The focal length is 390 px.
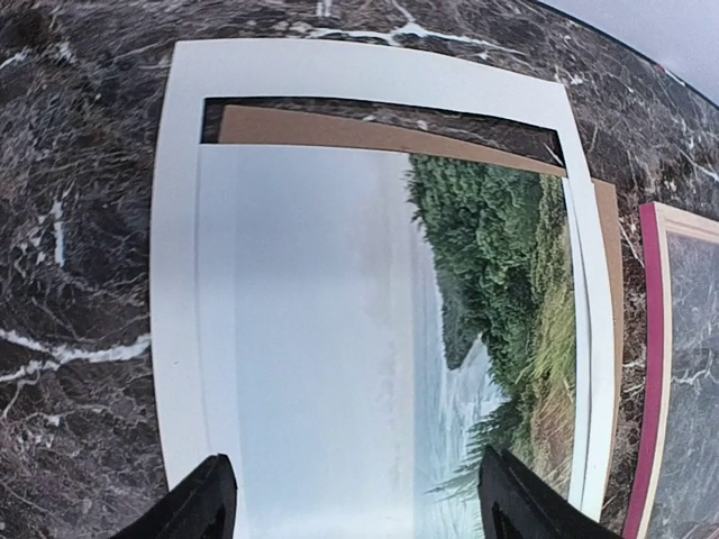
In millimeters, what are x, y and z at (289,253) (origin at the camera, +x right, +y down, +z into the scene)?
(-32, -10, 204)

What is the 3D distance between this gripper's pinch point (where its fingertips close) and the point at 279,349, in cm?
11.2

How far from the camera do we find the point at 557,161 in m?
0.257

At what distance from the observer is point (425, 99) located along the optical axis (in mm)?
235

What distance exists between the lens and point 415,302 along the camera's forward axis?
0.215 meters

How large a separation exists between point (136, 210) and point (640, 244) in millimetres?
383

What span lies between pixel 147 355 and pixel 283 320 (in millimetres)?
77

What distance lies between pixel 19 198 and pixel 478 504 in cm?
34.6

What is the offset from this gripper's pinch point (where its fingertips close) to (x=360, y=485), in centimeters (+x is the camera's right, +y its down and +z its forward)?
(0.3, 6.7, 10.3)

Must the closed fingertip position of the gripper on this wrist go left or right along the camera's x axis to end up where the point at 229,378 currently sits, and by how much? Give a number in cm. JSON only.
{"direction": "left", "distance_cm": 6.5}

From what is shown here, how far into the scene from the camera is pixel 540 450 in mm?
221

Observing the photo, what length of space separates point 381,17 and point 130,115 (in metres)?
0.185

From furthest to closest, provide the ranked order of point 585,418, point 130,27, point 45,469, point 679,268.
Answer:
point 679,268 → point 585,418 → point 130,27 → point 45,469

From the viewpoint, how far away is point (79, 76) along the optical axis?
0.187 metres

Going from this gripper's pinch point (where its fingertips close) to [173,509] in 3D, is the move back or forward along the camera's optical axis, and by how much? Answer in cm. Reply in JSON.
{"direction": "back", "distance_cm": 2.9}

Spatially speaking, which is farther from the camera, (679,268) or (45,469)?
(679,268)

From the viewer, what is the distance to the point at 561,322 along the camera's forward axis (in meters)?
0.236

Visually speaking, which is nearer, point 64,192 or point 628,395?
point 64,192

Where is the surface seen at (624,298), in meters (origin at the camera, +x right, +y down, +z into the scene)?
(0.223, 0.022, 0.259)

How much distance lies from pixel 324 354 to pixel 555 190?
0.198 metres

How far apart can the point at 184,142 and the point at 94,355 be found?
0.130 m

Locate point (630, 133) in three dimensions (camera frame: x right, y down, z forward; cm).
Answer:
(27.2, -13.4, 28.8)

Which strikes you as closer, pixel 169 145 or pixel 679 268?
pixel 169 145

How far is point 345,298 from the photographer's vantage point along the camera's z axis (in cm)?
20.7

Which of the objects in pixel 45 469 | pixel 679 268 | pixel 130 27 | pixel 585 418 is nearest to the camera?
pixel 45 469

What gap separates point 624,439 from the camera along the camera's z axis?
0.245 m

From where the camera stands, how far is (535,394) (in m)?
0.225
